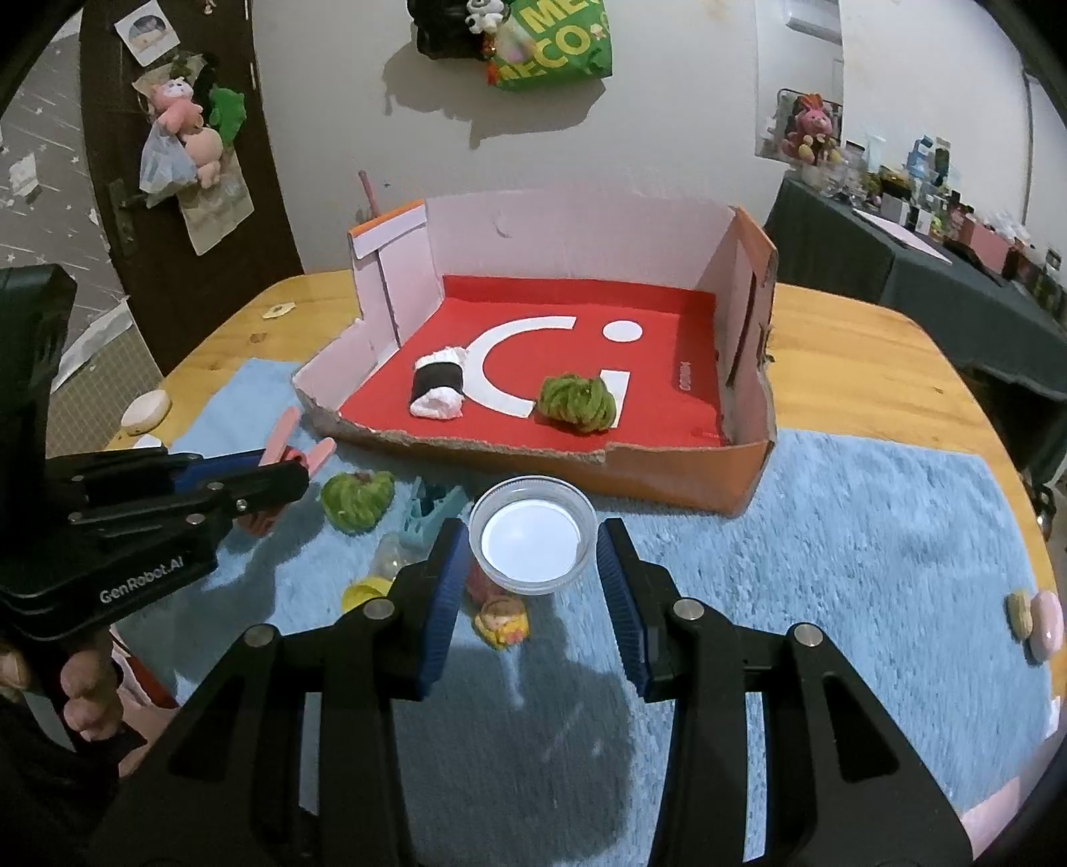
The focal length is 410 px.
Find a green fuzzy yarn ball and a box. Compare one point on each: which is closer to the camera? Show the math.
Green fuzzy yarn ball: pixel (579, 401), depth ~ 22.8 cm
Box: pixel (657, 293), depth ~ 32.5 cm
Depths: 22.8 < 32.5
Answer: green fuzzy yarn ball
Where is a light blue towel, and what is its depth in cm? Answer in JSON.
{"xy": [535, 759], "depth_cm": 12.0}
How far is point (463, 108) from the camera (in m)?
1.007
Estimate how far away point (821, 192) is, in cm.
76.7
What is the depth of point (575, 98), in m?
0.927
